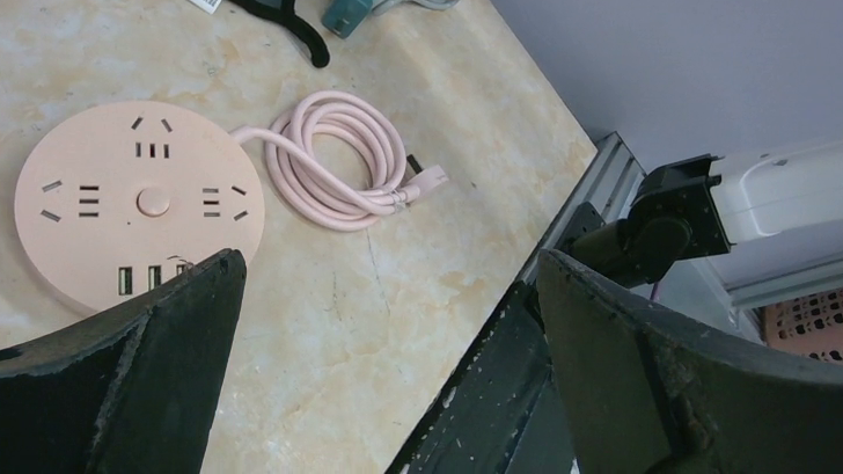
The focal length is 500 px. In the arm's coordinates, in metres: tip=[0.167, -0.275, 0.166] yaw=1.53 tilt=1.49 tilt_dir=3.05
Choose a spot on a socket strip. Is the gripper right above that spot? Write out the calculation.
Socket strip: pixel (140, 198)
Where the gripper would land: (213, 373)
Offset right in the picture ≈ -0.062 m
Offset up in the picture ≈ 0.061 m
Picture right, in the arm's axes = (cos(yaw), sin(yaw)) = (cos(1.53), sin(1.53)) = (0.041, 0.999)
Picture up, in the arm's axes = (-sin(yaw), cos(yaw)) = (-0.999, 0.041)
Move = offset right · picture right + offset up · picture up = -0.062 · (0.041, 0.999) + 0.061 · (-0.999, 0.041) = (-0.063, -0.059) m
Target = tip + move = (0.167, -0.275) + (-0.063, -0.059) = (0.104, -0.334) m
Length of the move = √((-0.063)² + (-0.059)²) = 0.086 m
Lined up (within 0.02 m)? 0.086 ≥ 0.02, so no
